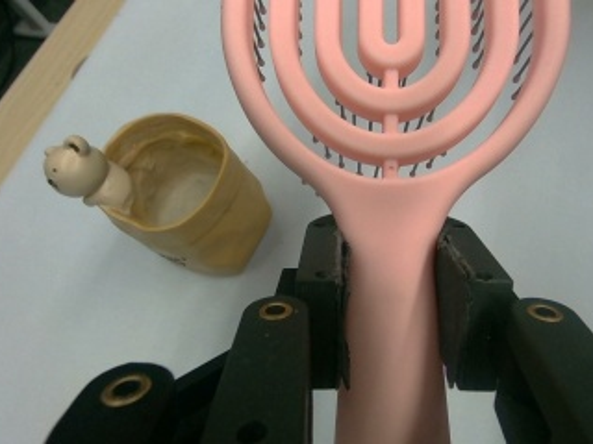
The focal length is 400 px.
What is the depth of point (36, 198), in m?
0.311
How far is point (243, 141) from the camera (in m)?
0.305
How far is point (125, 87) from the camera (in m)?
0.350
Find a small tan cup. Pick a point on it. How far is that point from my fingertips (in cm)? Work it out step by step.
Where the fingertips would meet: pixel (384, 248), depth ≈ 11.4 cm
Small tan cup: pixel (199, 217), depth ≈ 19.2 cm
Forward = object depth - fingertip depth = 19.2 - 11.4 = 7.8 cm
Right of the fingertips ≈ -8.2 cm
Down from the fingertips ≈ -1.0 cm
Straight-line distance = √(forward² + right² + down²) = √(7.8² + (-8.2)² + (-1.0)²) = 11.4 cm
